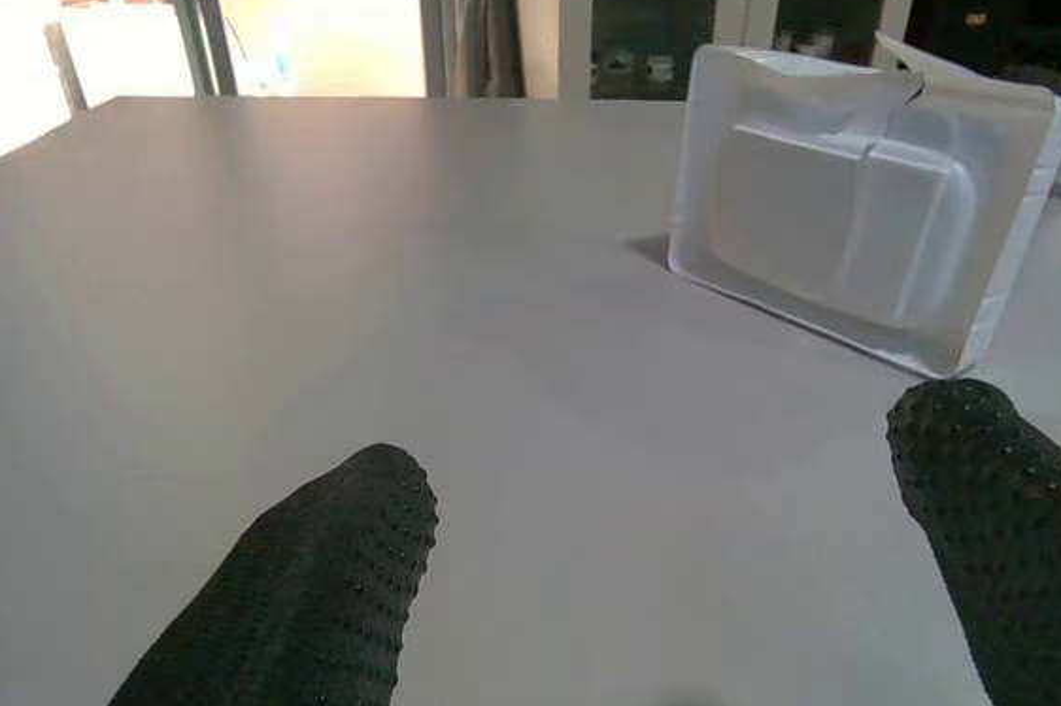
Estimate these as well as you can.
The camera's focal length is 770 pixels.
1. I'm about to grab the tray. How wide is it, in inches? Tell me briefly.
Roughly 5.7 inches.
